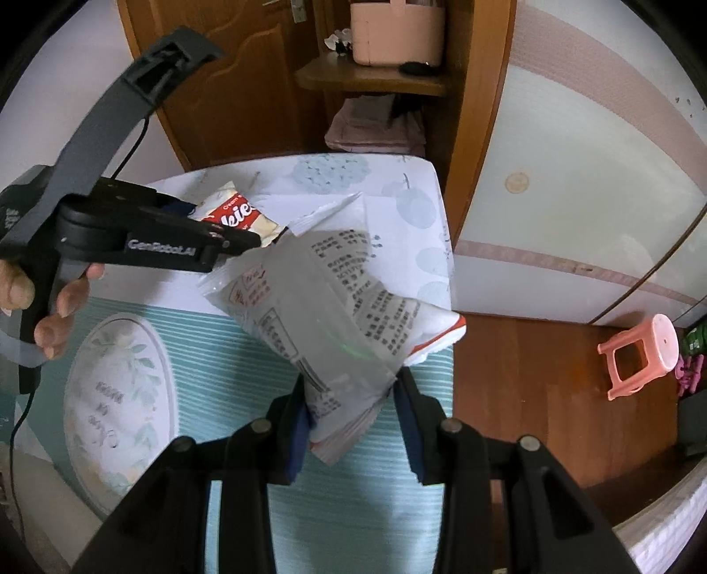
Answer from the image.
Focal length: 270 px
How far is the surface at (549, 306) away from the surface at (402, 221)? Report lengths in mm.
847

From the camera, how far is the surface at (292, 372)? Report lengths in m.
0.17

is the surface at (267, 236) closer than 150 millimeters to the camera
No

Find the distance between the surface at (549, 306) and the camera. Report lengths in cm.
77

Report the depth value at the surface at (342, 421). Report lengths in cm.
11

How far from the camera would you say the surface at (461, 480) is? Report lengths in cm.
5

